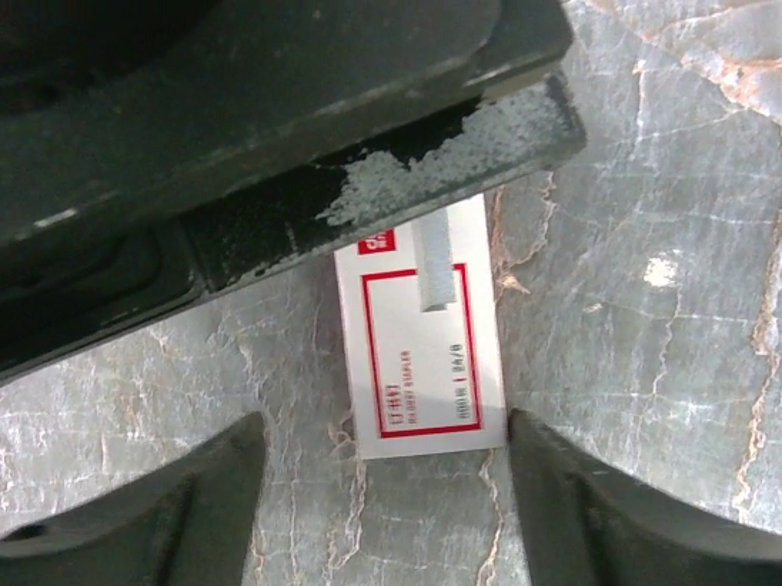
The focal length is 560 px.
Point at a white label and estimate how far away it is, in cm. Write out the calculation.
Position in the image: (424, 369)
Edge pixels: (344, 337), (494, 320)
Apparent span = √((494 − 344)² + (337 − 320)²) = 151 px
Real span ≈ 3.9 cm
Distance from the camera = focal length × real span / apparent span = 560 × 3.9 / 151 = 14.5 cm
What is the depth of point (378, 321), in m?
0.144
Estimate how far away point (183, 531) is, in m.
0.079
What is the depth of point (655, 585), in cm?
5.7
